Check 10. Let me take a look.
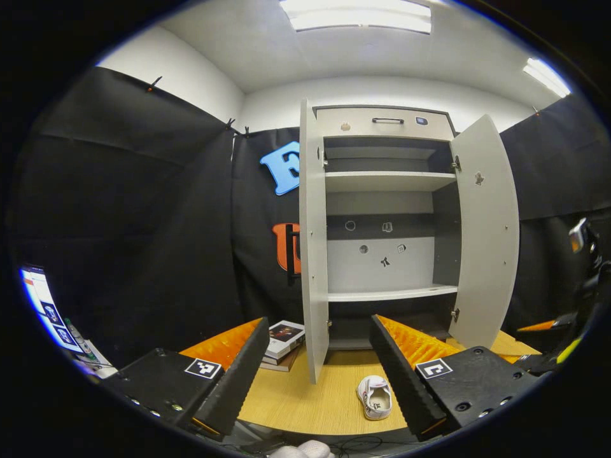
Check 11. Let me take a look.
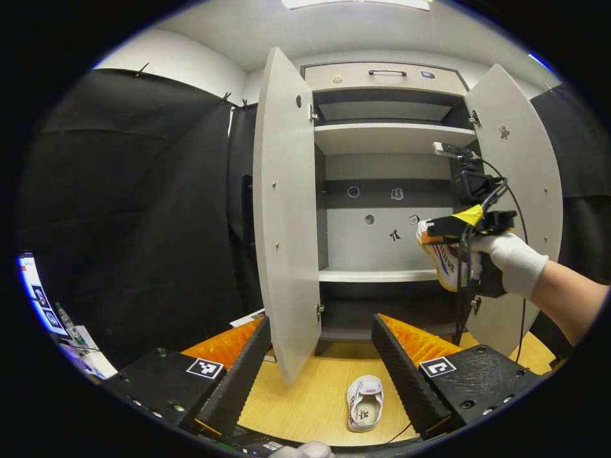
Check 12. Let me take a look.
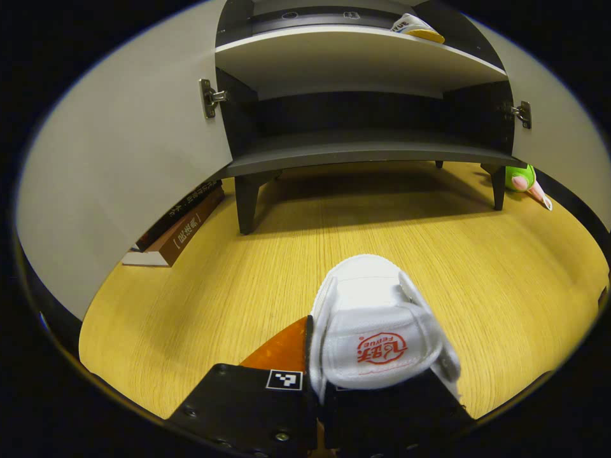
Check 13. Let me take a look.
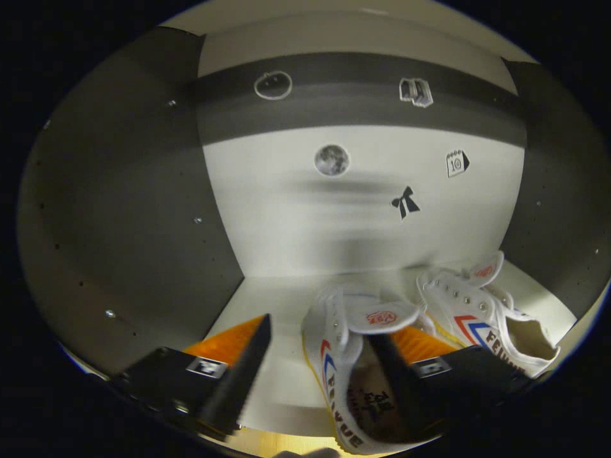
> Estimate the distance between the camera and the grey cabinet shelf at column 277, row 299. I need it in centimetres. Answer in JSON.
{"estimate_cm": 25.6}
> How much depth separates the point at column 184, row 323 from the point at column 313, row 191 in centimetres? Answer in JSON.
{"estimate_cm": 7.2}
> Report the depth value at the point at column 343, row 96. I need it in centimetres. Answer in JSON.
{"estimate_cm": 16.2}
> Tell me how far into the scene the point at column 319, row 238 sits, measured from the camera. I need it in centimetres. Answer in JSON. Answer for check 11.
{"estimate_cm": 59.0}
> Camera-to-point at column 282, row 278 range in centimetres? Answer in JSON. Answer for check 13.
{"estimate_cm": 30.4}
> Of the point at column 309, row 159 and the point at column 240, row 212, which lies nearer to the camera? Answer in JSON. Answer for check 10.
{"estimate": "point at column 309, row 159"}
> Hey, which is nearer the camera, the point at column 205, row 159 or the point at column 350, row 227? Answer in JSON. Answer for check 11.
{"estimate": "point at column 350, row 227"}
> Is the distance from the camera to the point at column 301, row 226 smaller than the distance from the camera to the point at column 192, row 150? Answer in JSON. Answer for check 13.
{"estimate": false}
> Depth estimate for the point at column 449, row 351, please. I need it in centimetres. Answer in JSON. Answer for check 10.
{"estimate_cm": 7.0}
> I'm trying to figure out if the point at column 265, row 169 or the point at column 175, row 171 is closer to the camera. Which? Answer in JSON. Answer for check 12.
{"estimate": "point at column 175, row 171"}
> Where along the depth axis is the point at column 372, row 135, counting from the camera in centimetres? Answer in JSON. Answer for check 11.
{"estimate_cm": 47.4}
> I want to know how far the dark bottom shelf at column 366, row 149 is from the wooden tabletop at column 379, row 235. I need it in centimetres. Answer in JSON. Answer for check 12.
{"estimate_cm": 12.5}
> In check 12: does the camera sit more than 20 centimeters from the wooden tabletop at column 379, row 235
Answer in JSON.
{"estimate": true}
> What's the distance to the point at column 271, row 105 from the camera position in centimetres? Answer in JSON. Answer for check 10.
{"estimate_cm": 150.6}
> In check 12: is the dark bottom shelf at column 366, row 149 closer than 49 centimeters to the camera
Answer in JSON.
{"estimate": true}
